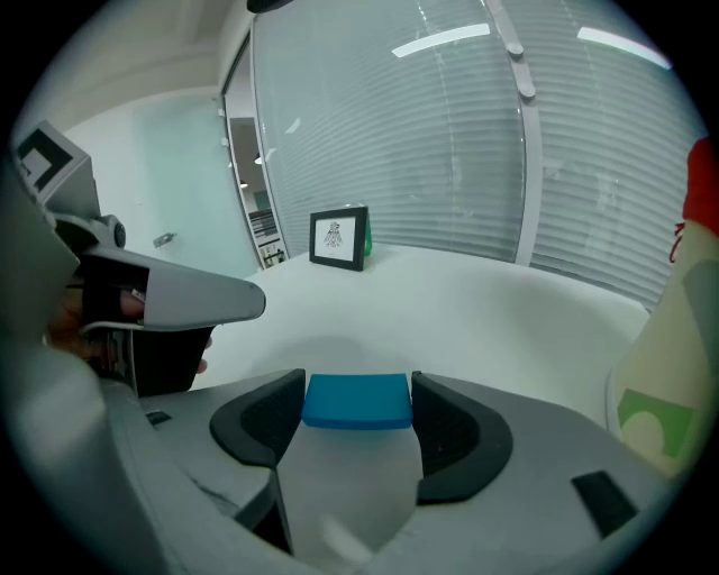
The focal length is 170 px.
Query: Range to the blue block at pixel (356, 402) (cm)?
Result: The blue block at pixel (356, 402) has a depth from the camera of 8.1 centimeters.
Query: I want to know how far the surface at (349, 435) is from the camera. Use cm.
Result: From where the picture was taken, the surface at (349, 435) is about 9.2 centimeters away.
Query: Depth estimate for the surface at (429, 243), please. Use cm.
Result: The surface at (429, 243) lies at roughly 40.5 centimeters from the camera.
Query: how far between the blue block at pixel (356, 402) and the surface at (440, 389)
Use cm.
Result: The real-world distance between the blue block at pixel (356, 402) and the surface at (440, 389) is approximately 4.5 centimeters.
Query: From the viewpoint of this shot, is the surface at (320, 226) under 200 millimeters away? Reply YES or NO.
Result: NO.
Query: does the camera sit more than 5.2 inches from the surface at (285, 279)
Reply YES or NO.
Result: YES.
